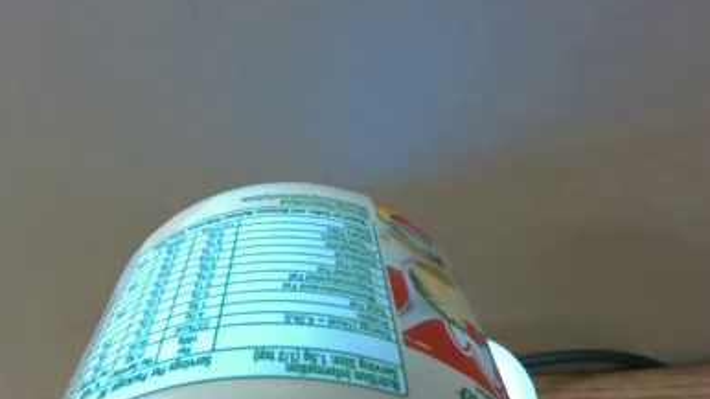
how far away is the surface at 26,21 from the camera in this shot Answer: 0.194 m
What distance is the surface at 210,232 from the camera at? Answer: 0.088 m
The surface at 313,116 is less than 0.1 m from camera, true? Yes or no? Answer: no
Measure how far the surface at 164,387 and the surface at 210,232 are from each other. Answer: 0.029 m
